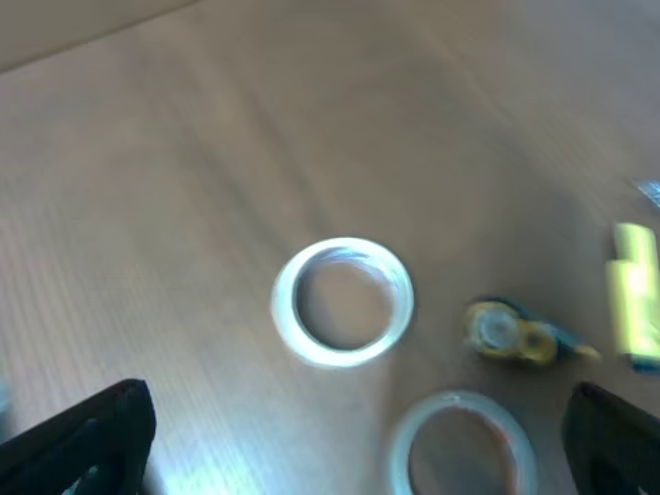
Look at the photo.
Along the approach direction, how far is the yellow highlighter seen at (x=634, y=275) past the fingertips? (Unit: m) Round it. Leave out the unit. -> 0.23
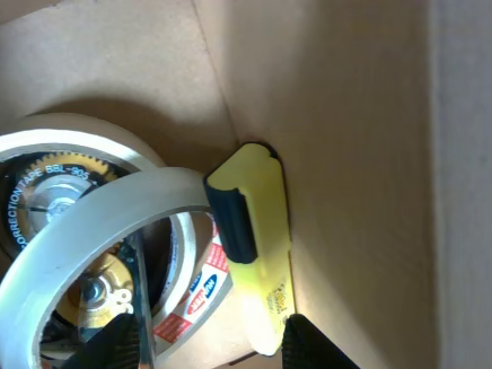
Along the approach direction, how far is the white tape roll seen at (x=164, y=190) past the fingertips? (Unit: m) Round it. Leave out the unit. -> 0.02
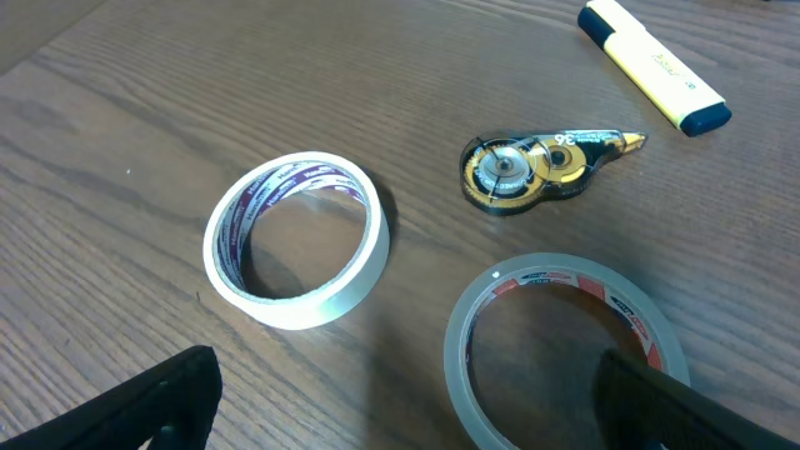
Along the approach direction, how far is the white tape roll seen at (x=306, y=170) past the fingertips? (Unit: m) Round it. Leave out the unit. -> 0.15
